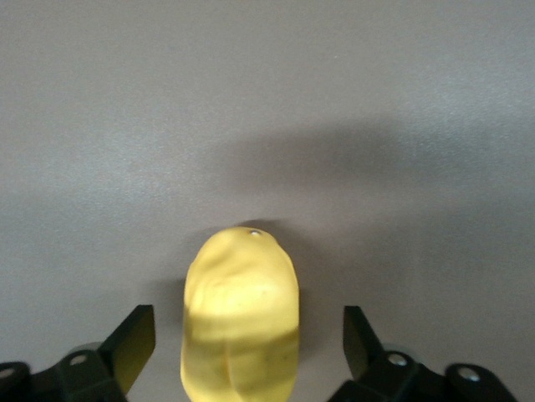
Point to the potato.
(x=241, y=311)
